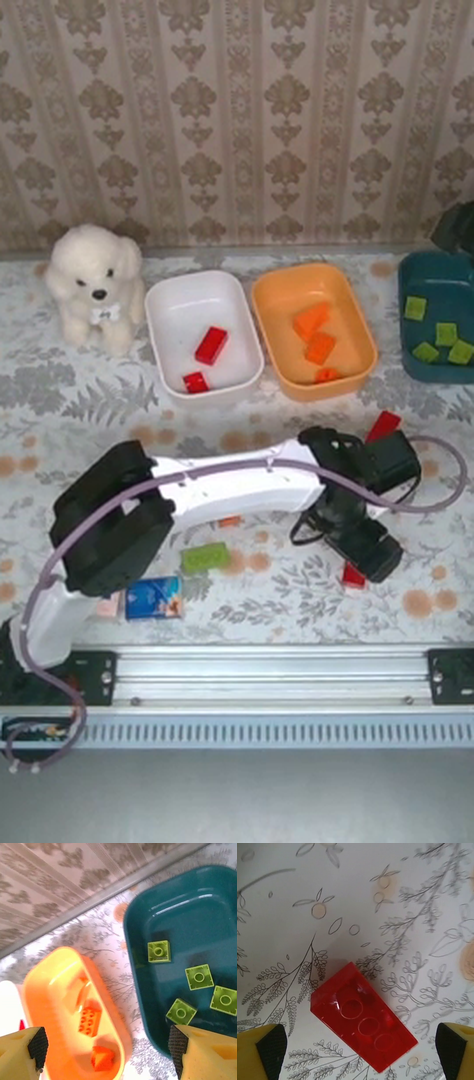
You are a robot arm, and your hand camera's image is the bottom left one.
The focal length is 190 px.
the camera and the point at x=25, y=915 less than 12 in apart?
no

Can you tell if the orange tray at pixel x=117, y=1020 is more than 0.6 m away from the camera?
no

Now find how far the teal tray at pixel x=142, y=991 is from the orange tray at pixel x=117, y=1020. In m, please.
0.073 m

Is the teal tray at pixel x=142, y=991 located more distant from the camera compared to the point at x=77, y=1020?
no

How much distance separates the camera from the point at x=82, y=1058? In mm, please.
373 mm

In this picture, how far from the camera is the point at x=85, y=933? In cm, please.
41.1 cm

